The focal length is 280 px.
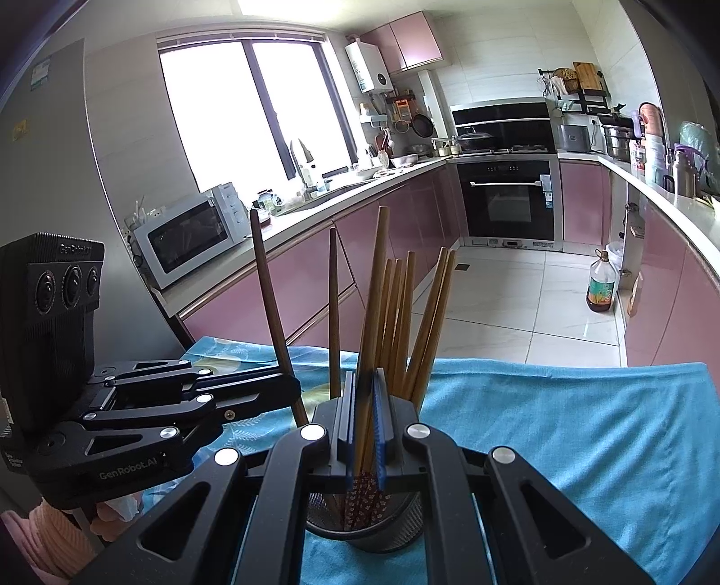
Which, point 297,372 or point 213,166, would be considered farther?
point 213,166

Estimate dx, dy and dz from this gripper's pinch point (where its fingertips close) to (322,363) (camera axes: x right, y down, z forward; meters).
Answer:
(-0.055, 0.036, 0.253)

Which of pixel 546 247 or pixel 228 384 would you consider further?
pixel 546 247

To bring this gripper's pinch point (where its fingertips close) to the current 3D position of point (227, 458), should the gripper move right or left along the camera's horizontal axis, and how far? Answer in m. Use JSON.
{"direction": "left", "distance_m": 0.040}

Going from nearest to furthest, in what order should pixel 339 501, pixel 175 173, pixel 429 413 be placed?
pixel 339 501, pixel 429 413, pixel 175 173

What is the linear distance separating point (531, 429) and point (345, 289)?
1.078 meters

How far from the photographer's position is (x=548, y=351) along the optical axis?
112.0 centimetres

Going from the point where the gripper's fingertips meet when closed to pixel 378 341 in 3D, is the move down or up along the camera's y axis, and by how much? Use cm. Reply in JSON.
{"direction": "up", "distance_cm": 2.1}

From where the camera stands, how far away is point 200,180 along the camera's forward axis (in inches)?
47.93

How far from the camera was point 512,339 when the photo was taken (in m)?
1.273

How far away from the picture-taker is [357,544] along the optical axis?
0.537 feet

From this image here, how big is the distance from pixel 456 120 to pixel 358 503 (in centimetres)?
279.8

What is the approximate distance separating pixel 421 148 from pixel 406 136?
0.638 feet

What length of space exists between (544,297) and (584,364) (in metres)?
0.581

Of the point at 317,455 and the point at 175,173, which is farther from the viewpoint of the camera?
the point at 175,173

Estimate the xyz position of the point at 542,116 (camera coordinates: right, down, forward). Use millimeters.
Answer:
(1509, -1625, 1491)

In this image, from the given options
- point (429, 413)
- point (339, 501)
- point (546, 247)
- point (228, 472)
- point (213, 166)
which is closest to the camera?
point (228, 472)

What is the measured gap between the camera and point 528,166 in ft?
5.092

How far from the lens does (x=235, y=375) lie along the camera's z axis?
132 mm

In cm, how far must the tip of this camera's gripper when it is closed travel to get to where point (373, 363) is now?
1.4

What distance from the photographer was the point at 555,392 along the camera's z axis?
0.232m

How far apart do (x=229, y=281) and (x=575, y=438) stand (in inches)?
36.09

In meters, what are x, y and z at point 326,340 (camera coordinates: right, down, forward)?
(-0.154, 0.125, 1.191)

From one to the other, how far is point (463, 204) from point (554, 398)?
7.260ft

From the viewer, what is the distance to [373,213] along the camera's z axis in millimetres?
1340

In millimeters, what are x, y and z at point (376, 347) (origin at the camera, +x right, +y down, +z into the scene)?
(8, 19, 148)

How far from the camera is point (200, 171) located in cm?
120.2
